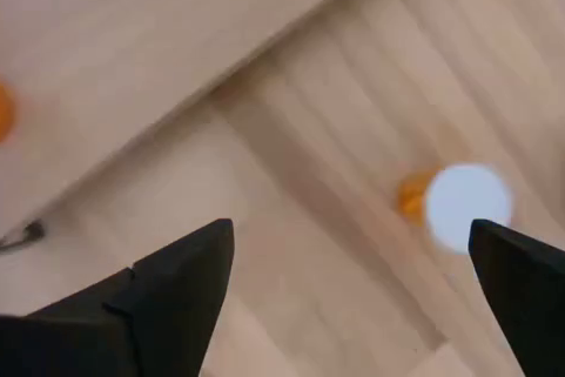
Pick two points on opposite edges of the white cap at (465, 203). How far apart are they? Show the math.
Physical size ≈ 4.7 cm
Edges: (430, 229), (500, 178)
Size in the image = √((500 - 430)² + (229 - 178)²) = 87 px
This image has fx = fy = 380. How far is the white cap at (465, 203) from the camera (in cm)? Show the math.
Distance = focal length × physical size / size in the image = 380 × 4.7 / 87 = 20.5 cm
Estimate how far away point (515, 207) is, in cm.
26.8
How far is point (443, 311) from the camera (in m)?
0.27
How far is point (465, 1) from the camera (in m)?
0.26
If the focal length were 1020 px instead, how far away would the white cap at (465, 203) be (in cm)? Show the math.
Distance = focal length × physical size / size in the image = 1020 × 4.7 / 87 = 55.1 cm
